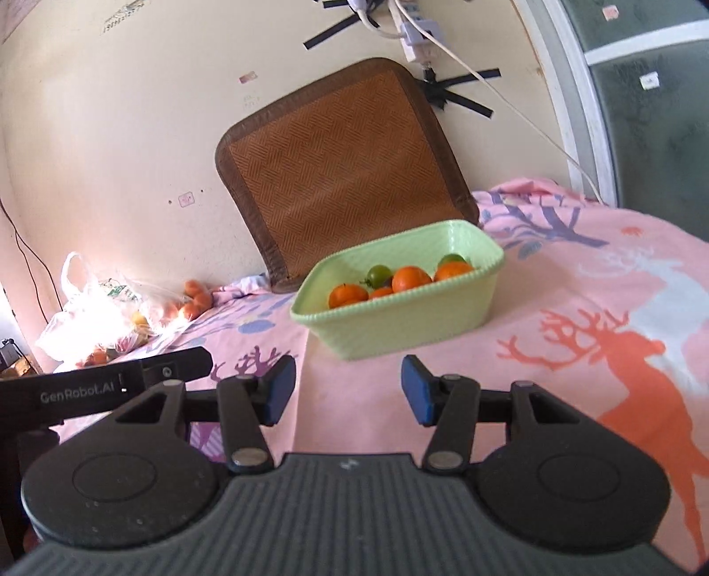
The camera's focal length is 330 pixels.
Say which is nearer to the lens: the spot at pixel (90, 391) or the spot at pixel (95, 235).
[1] the spot at pixel (90, 391)
[2] the spot at pixel (95, 235)
1
How far is it from the spot at pixel (253, 292) over to the spot at pixel (289, 186)?
[1] 8 in
[2] 11 in
[3] 5 in
1
How far away does the spot at pixel (253, 292) sit from the point where this was shot?
[1] 104 in
[2] 226 in
[3] 22 in
[4] 48 in
3
From where this photo was taken, how far away is the spot at pixel (559, 188)?
[1] 13 in
[2] 19 in
2
Quick one: depth of the spot at pixel (372, 17)?
[1] 17 in
[2] 4 in
[3] 8 in
[4] 37 in
1
how far away is the spot at pixel (621, 190) from the camera in this shot
[1] 34 in
[2] 16 in
2
Can you measure the spot at pixel (90, 391) to the spot at pixel (621, 190)?
[1] 18 in
[2] 27 in
[3] 39 in
[4] 57 in
2
